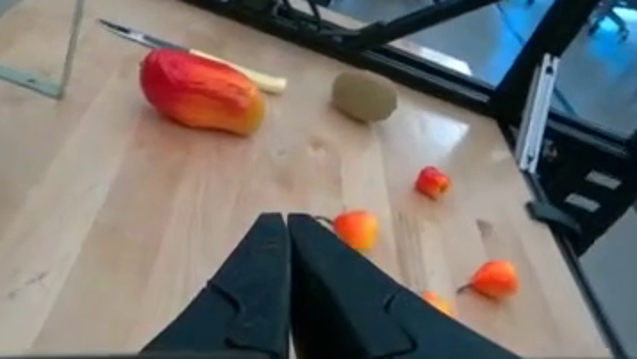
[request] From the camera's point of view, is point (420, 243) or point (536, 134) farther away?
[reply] Point (536, 134).
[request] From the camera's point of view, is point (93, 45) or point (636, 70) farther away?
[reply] Point (636, 70).
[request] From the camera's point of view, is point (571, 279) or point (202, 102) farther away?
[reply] Point (571, 279).
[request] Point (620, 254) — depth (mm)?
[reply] ~2720 mm.
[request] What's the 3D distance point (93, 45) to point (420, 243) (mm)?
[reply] ~361 mm.
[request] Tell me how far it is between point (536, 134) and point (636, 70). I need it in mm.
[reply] ~4340 mm.
